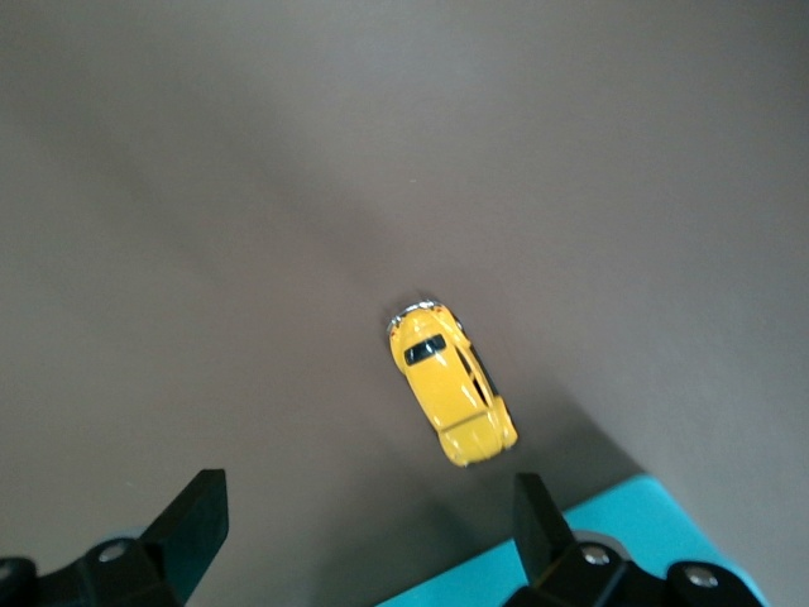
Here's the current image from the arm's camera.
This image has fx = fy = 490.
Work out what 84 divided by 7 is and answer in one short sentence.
84 divided by 7 is 12.
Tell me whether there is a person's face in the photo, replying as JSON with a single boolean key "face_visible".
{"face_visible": false}
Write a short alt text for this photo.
A yellow toy car sits on a plain grey surface near a robot gripper.
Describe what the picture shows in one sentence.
Seen from above, a small yellow toy car rests on a grey surface, with black gripper fingers and the corner of a bright blue object at the bottom edge.
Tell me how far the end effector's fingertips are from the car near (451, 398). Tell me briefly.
13.2 centimeters away.
